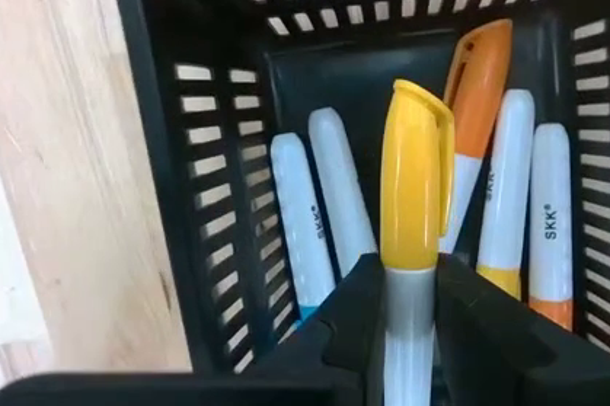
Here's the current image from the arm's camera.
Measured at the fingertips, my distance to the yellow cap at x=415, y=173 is 24 mm.
